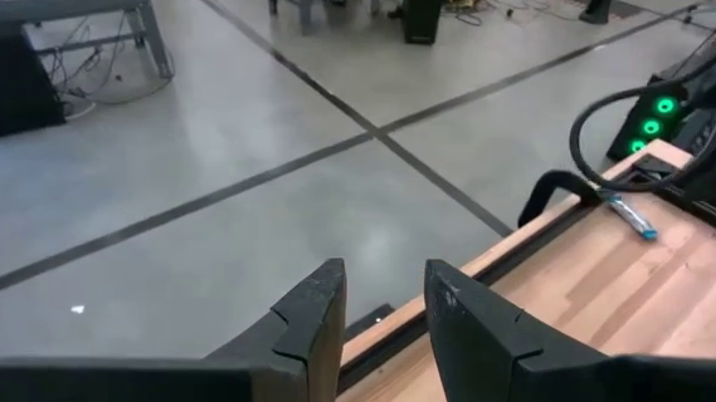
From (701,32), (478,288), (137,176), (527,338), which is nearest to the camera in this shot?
(527,338)

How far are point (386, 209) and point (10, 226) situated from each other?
65.61 inches

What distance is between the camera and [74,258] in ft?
5.352

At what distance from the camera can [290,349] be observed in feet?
0.197

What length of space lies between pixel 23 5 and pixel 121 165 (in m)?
1.003

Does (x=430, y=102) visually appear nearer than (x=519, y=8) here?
Yes

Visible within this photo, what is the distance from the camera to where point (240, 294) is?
5.093 feet

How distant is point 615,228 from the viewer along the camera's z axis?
25.89 inches

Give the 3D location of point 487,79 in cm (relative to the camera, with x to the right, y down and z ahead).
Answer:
(94.4, -88.5, 299.4)

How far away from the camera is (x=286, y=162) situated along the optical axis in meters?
2.172

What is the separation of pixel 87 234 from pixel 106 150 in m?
0.636

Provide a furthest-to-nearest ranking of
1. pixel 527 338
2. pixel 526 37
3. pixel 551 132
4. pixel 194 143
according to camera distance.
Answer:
pixel 526 37, pixel 551 132, pixel 194 143, pixel 527 338

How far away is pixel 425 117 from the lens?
8.432 feet

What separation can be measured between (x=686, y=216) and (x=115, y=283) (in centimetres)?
175.4

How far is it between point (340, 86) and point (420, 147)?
84.1cm

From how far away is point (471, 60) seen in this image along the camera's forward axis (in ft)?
10.548

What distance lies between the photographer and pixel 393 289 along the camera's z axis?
1612mm

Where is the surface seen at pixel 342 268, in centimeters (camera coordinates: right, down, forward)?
(-0.4, 1.7, 10.0)

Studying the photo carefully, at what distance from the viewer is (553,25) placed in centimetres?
383.3

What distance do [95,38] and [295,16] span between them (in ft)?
5.355

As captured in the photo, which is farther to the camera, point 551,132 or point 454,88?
point 454,88

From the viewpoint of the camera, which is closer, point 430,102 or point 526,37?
point 430,102

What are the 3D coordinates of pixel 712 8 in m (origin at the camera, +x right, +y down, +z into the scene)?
(3.574, -1.945, 4.160)
